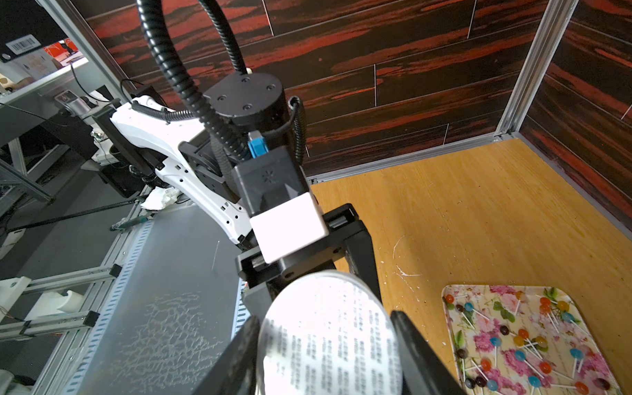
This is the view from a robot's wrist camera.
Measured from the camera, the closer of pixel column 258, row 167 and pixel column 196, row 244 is pixel column 258, row 167.
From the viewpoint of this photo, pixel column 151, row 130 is 32.4 centimetres away.
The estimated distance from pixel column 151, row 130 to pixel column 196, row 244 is 44.0 centimetres.
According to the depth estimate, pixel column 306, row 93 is 61.7 centimetres from the camera.
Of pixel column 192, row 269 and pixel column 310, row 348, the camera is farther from pixel column 192, row 269.
